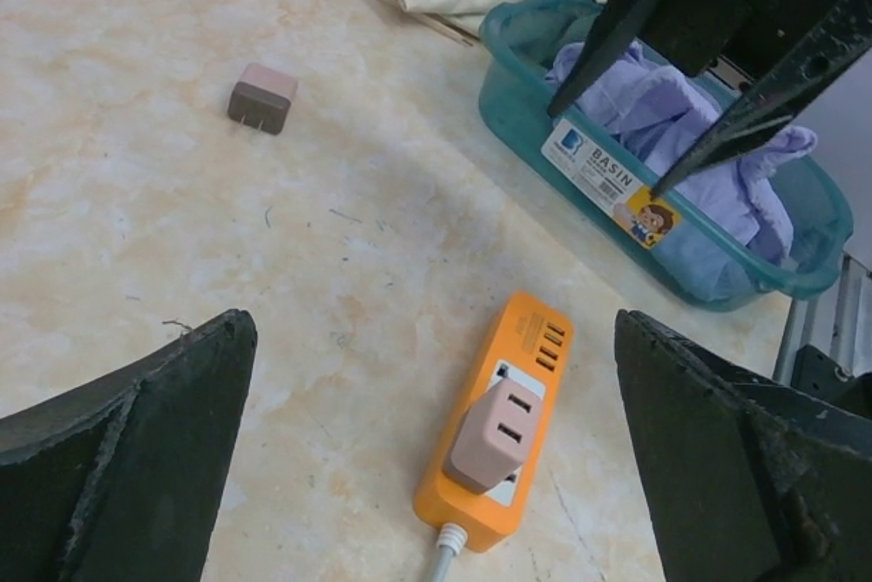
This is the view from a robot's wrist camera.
**Question:** From this vantage point, how far off is the yellow plug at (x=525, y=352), in centimetres? Tell me briefly.
**Answer:** It's 38.3 centimeters away.

**Question:** Can you see if the yellow plug is left of the fingertips?
**Answer:** No.

